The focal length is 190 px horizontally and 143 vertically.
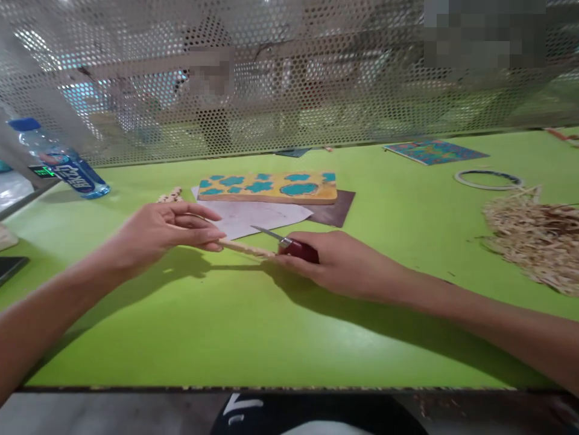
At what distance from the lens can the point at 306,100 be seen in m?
0.607

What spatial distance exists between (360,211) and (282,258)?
0.689 ft

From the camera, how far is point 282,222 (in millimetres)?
331

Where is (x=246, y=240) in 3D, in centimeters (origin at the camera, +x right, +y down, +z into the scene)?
(-6.7, 4.9, 29.5)

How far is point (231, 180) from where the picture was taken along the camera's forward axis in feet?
1.359

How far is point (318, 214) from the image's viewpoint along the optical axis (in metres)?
0.360

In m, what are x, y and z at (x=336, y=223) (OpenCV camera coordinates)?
(0.071, 0.013, 0.345)

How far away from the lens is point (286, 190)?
0.396 m

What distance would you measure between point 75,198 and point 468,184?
0.876 meters

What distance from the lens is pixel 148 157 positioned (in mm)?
525

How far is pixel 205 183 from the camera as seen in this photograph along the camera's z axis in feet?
1.323

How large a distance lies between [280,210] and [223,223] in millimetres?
108

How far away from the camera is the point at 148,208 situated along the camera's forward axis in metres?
0.166

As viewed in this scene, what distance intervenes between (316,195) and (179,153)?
1.600ft

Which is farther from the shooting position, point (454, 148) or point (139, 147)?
point (454, 148)

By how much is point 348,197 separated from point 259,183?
0.580ft

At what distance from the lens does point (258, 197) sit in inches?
14.83

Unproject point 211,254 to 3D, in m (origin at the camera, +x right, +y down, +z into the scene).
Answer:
(-0.113, 0.074, 0.264)

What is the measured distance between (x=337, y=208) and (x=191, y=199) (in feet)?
0.960
